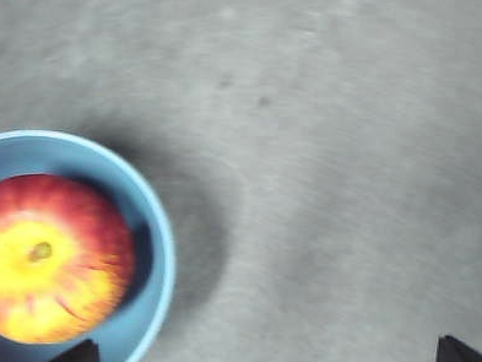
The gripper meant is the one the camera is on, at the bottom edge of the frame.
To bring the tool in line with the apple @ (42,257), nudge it left.
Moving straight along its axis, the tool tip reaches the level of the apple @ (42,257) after 0.099 m.
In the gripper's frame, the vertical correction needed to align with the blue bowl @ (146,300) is 0.055 m down.
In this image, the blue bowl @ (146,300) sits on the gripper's left.
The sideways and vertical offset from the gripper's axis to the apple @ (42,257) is 0.092 m left and 0.021 m down.
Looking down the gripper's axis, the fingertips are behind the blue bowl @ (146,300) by 0.125 m.
